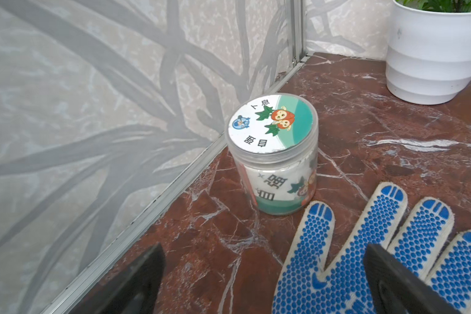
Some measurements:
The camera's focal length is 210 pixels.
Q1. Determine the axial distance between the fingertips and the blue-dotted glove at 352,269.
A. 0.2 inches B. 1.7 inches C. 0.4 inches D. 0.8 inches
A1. B

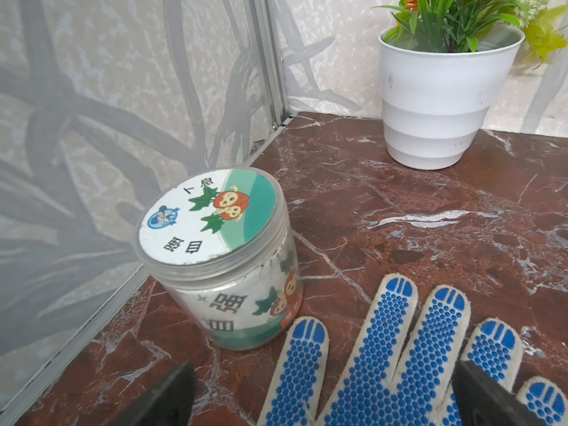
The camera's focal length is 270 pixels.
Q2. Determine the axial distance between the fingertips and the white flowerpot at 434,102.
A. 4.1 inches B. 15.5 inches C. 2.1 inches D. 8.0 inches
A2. D

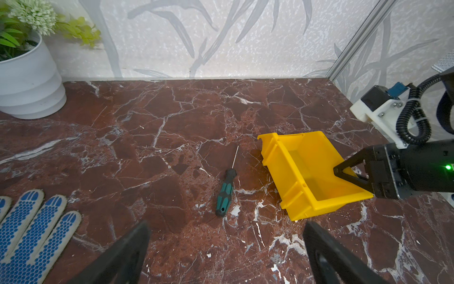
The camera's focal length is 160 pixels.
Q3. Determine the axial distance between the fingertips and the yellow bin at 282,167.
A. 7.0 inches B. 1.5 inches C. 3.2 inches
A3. A

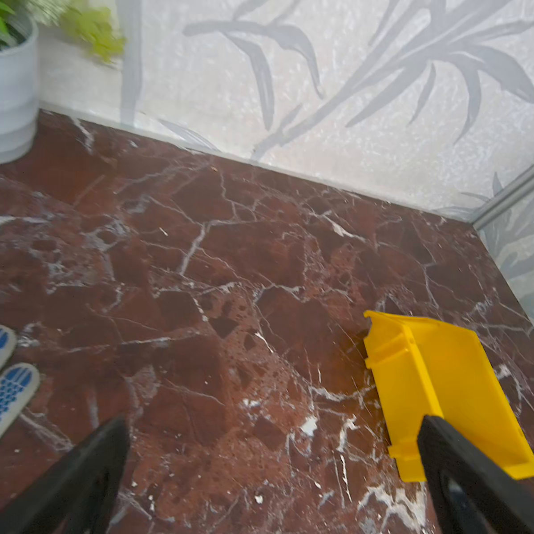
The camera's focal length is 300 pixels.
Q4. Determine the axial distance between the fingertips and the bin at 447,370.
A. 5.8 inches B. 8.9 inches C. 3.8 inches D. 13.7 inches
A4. B

